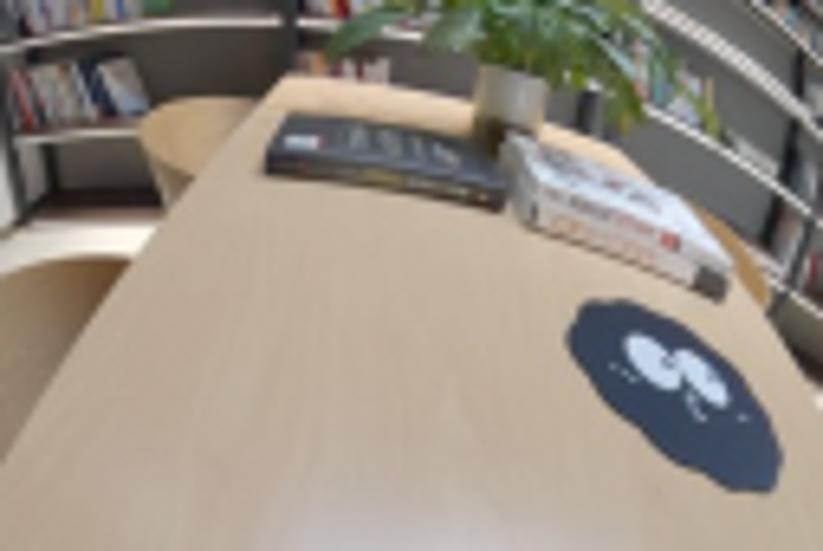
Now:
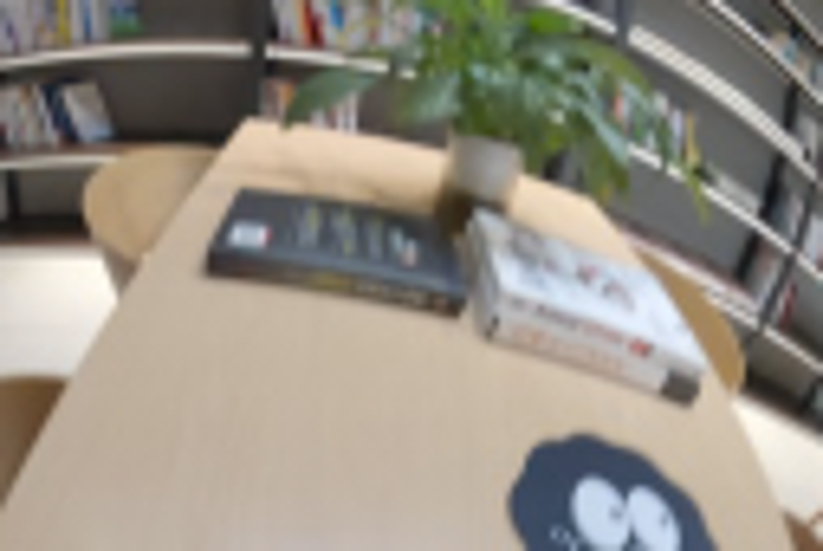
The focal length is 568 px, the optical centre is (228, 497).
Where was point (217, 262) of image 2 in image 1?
[274, 162]
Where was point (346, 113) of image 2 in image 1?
[378, 74]
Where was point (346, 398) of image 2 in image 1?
[407, 257]
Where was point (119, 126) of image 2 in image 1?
[157, 98]
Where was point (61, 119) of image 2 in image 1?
[100, 95]
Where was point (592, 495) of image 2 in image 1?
[643, 346]
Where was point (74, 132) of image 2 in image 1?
[113, 107]
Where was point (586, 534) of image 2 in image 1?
[642, 372]
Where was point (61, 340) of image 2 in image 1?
hidden
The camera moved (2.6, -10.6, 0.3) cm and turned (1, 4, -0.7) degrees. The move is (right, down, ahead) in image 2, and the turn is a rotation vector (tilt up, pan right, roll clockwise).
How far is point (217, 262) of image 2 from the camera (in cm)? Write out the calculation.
Same point in image 1: (274, 162)
Lens distortion: too large to triangulate
Depth ≈ 49.4 cm
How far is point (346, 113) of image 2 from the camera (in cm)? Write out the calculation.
Same point in image 1: (378, 74)
Lens distortion: too large to triangulate
Depth ≈ 157.0 cm
